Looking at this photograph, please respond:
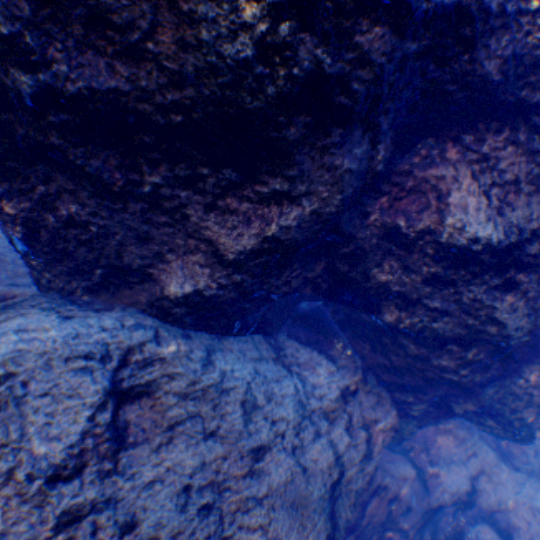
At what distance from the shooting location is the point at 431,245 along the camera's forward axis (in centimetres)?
374

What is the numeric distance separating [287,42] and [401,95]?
110cm

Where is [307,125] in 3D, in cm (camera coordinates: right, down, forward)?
(20, -78, 280)

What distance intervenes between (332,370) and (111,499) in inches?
93.8

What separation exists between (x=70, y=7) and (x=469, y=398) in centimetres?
505

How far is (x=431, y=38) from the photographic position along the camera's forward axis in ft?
9.26

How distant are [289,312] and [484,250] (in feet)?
7.17

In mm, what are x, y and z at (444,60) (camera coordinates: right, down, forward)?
(1014, -1219, 3001)

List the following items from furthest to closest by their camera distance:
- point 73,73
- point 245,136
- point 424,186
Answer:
point 424,186 > point 245,136 > point 73,73

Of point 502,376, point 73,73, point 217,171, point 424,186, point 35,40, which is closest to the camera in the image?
point 35,40

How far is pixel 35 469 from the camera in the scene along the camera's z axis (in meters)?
3.03

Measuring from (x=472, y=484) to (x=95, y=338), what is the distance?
600cm

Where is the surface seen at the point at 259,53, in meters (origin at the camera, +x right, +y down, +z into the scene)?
(-0.05, -1.01, 2.41)

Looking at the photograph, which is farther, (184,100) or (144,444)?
(144,444)

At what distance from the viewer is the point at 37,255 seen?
11.9 ft

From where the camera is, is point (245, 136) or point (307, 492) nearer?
point (245, 136)

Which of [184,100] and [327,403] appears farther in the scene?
[327,403]

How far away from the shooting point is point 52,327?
3220 mm

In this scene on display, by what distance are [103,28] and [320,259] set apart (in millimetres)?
2170

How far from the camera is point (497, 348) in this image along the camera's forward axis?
4.62 m

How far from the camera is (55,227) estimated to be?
10.9ft

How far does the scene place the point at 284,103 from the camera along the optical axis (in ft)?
8.54

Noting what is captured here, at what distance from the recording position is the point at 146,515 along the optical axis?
3.41m
